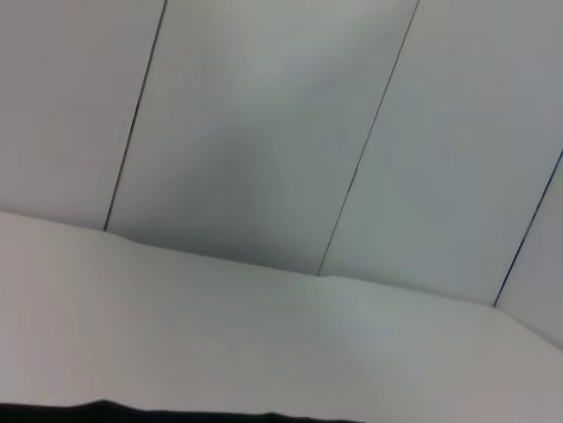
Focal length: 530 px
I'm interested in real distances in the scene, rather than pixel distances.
Euclidean point (544, 165)–point (255, 140) - 22.9 inches
range point (446, 131) to point (18, 33) - 27.3 inches
real distance point (334, 24) to point (469, 122) - 12.4 inches
point (334, 24) observed depth - 32.9 inches
point (544, 165) z distance from camera - 40.9 inches
